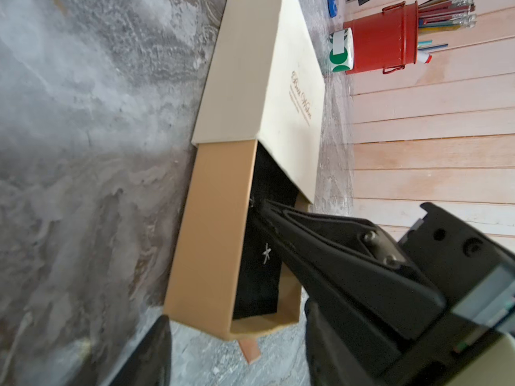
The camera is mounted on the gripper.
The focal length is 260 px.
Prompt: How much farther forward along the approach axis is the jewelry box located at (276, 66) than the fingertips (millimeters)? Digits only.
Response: 65

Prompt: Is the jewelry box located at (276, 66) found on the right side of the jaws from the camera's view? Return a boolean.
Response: true

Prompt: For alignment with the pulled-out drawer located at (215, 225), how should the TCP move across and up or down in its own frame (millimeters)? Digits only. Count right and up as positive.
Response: -9, 24

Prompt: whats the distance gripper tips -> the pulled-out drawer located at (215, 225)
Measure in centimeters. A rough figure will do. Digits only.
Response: 3

